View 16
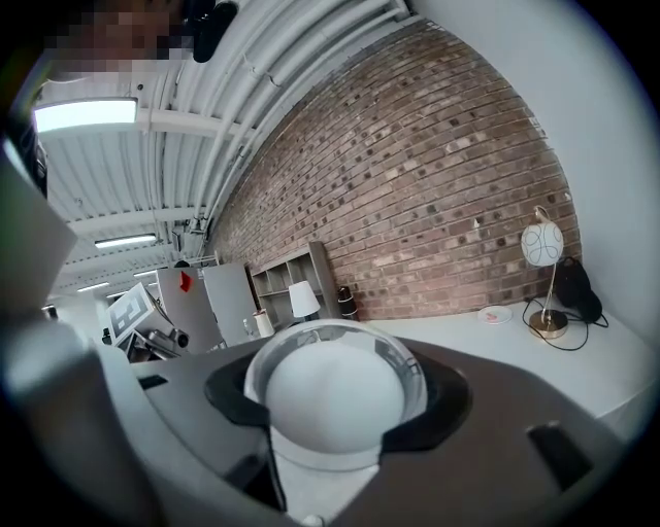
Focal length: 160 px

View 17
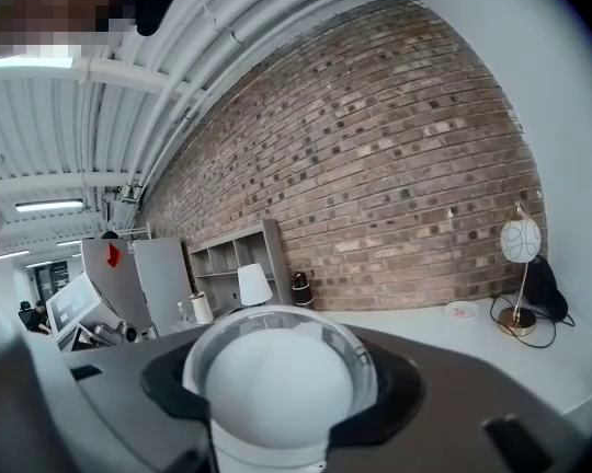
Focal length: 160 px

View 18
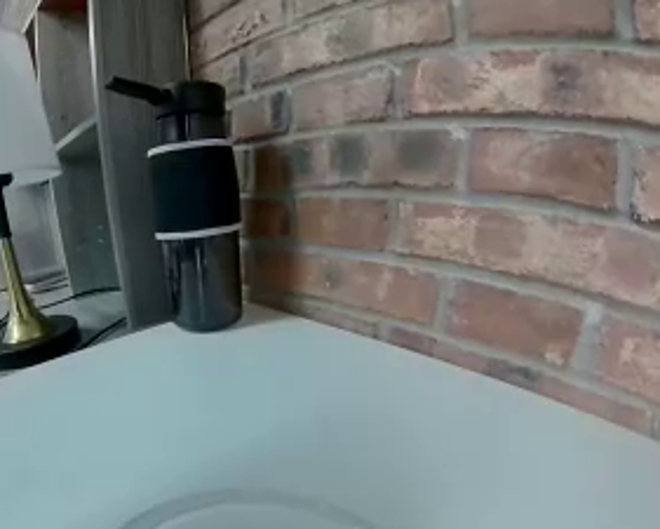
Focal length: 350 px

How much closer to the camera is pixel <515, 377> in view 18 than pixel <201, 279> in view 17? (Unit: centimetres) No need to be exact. 100 cm
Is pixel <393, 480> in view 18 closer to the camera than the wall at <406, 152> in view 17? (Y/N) Y
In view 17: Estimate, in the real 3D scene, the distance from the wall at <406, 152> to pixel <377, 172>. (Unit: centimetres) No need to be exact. around 16 cm
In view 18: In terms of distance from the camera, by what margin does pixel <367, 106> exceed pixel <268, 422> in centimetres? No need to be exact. around 12 cm
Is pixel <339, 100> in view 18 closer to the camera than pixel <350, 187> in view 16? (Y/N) Y
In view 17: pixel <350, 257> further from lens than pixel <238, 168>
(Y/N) N
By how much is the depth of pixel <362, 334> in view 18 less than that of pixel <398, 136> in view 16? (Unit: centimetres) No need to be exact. 27 cm
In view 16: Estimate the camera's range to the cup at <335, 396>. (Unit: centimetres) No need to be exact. around 7 cm
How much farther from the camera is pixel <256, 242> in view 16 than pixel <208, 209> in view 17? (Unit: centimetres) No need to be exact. 30 cm
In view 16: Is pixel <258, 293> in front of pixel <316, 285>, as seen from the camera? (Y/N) N
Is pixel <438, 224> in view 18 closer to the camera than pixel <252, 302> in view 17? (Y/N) Y
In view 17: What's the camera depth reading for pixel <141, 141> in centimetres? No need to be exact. around 116 cm
